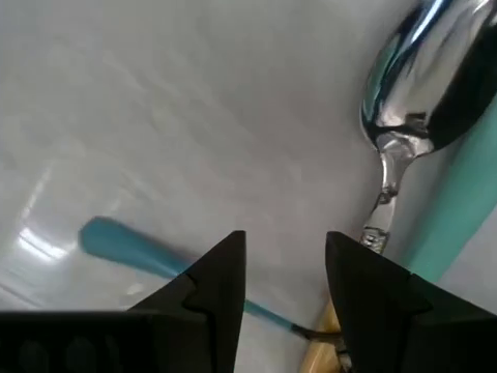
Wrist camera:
distance from fingertips to the teal handle located at (144, 254)	0.08 m
